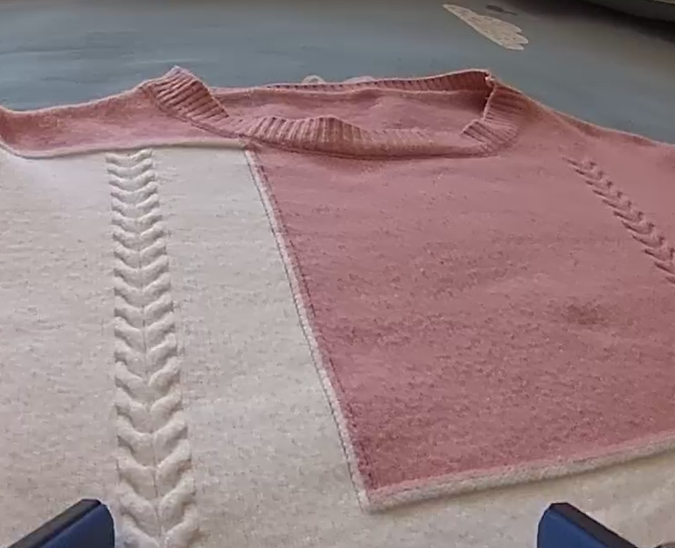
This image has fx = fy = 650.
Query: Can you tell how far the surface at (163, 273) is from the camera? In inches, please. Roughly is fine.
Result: 9 in
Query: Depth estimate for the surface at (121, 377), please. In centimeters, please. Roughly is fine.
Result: 19 cm
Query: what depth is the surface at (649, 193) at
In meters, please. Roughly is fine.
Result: 0.35 m
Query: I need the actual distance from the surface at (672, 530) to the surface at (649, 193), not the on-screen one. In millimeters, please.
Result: 232 mm
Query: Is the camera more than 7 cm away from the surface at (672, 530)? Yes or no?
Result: yes
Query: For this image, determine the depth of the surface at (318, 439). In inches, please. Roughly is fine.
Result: 7 in
